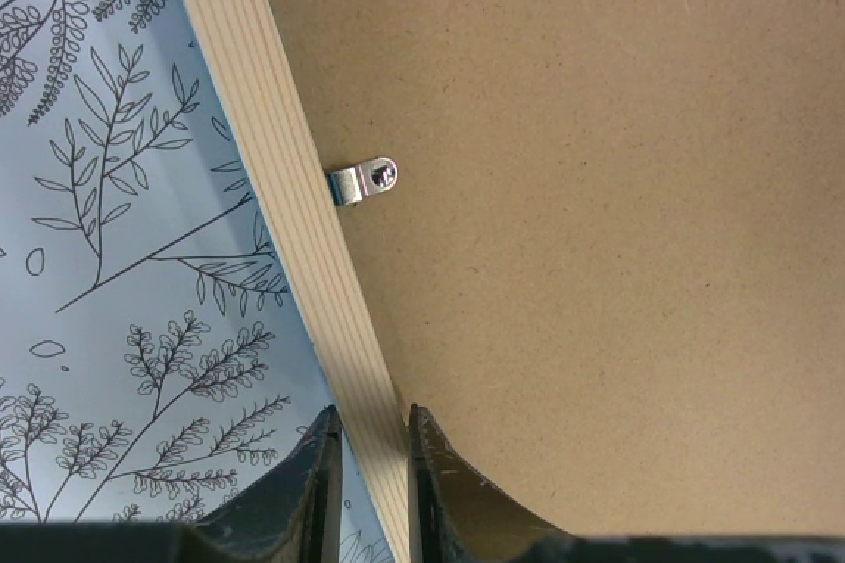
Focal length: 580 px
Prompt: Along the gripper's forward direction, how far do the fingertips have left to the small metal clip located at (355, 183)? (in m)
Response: 0.029

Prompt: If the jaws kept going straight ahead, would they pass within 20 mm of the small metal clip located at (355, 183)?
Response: No.

